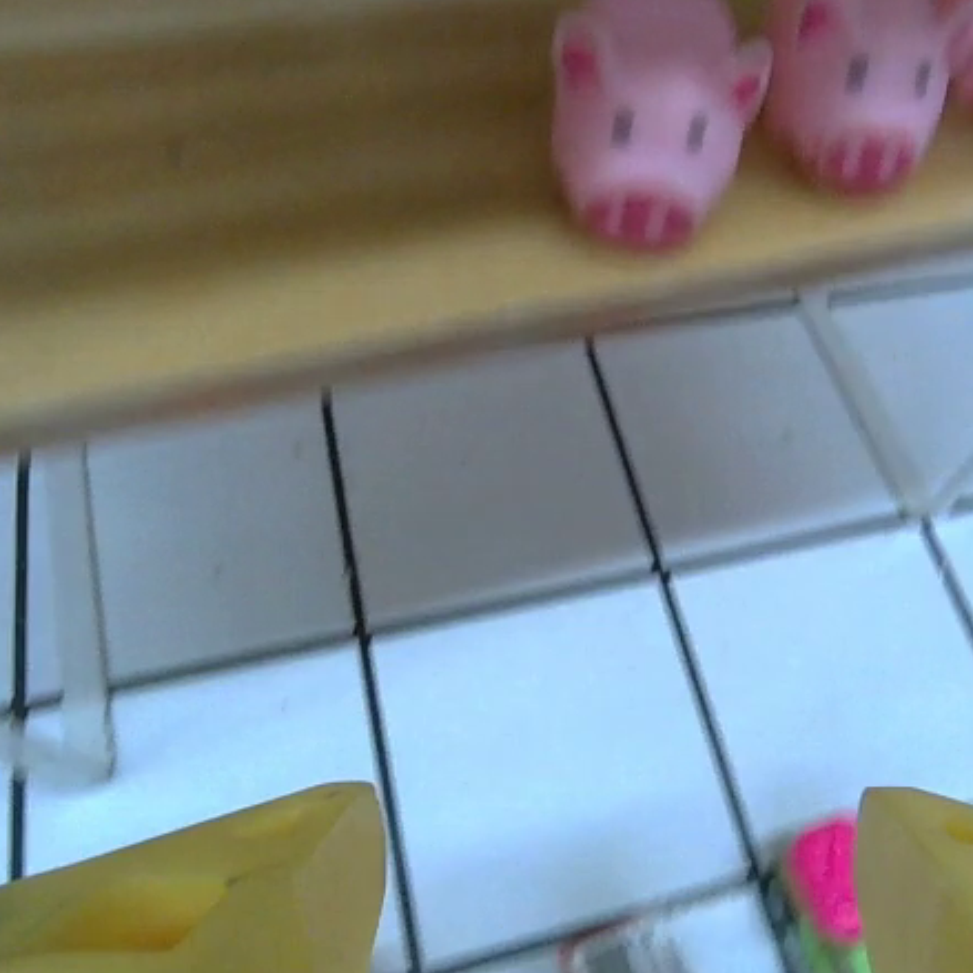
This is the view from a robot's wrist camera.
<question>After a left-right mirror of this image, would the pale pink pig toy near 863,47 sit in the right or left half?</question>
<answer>left</answer>
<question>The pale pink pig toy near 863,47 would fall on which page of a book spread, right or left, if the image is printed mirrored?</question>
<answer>left</answer>
